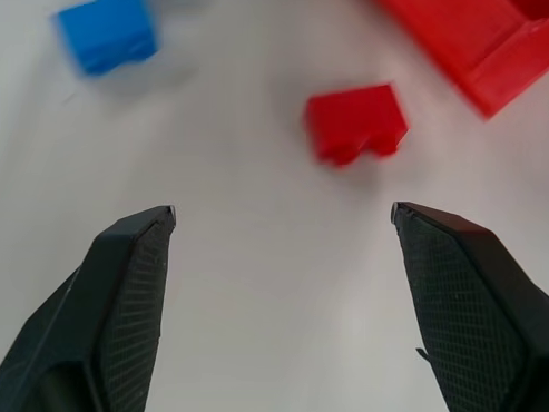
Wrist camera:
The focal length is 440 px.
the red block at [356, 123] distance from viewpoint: 5.9 inches.
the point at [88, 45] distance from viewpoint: 6.0 inches.
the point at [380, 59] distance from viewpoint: 6.9 inches.
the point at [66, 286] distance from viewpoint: 2.6 inches.
